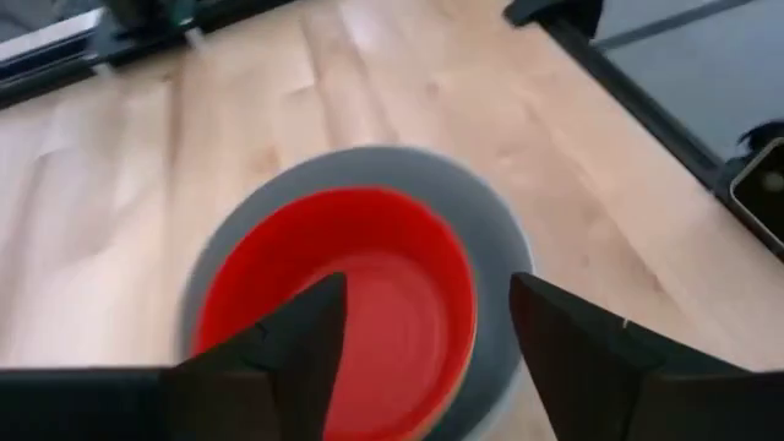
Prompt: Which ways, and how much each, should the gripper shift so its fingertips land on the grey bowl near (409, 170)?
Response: 3mm left / 13mm up / 100mm forward.

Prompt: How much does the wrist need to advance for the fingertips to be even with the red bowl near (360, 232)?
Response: 92mm.

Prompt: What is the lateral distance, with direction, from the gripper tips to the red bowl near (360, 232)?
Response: 28mm left.

